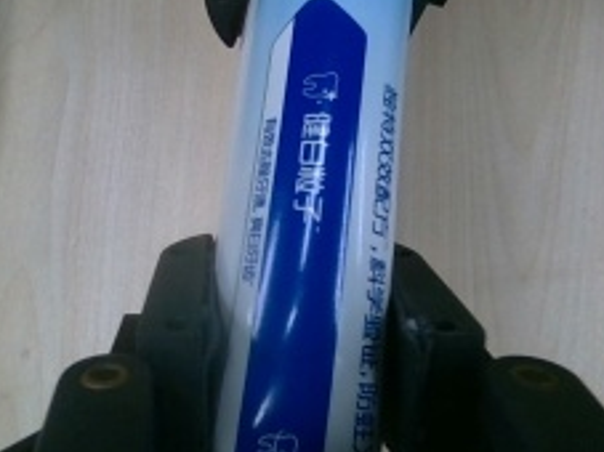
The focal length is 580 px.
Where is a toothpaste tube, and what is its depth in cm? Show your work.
Position in the image: (304, 240)
Opposite edges: (220, 240), (390, 251)
Span in the image = sqrt((390 - 220)**2 + (251 - 240)**2) = 170 px
Real span ~ 2.5 cm
Depth = focal length * real span / span in the image = 580 * 2.5 / 170 = 8.5 cm
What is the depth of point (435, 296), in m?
0.083
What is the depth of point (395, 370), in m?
0.081
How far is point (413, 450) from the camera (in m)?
0.077
